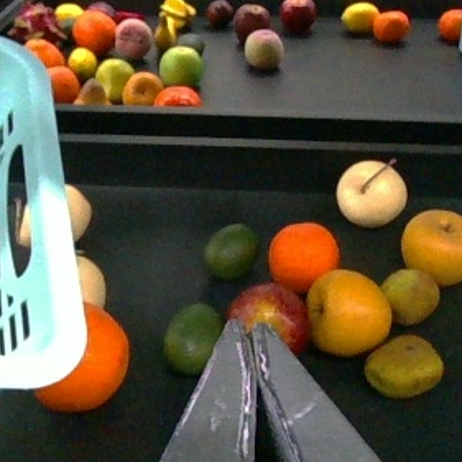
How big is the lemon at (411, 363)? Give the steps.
True size ~ 6.7 cm
Endpoints: (376, 387), (433, 349)
Size in the image = sqrt((433 - 376)**2 + (387 - 349)**2) = 69 px
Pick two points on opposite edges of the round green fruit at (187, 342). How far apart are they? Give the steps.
True size ~ 7.4 cm
Endpoints: (175, 370), (206, 304)
Size in the image = sqrt((206 - 175)**2 + (370 - 304)**2) = 73 px
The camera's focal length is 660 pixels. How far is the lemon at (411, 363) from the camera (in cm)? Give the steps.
Distance from the camera = focal length * true size / size in the image = 660 * 6.7 / 69 = 64.1 cm
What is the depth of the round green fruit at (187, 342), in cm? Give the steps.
Distance from the camera = focal length * true size / size in the image = 660 * 7.4 / 73 = 66.9 cm
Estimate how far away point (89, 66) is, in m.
1.30
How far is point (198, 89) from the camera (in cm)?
124.4
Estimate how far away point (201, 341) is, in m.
0.64
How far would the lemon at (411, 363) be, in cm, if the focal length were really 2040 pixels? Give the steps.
Distance from the camera = focal length * true size / size in the image = 2040 * 6.7 / 69 = 198.1 cm
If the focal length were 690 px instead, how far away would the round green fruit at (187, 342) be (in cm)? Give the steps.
Distance from the camera = focal length * true size / size in the image = 690 * 7.4 / 73 = 69.9 cm
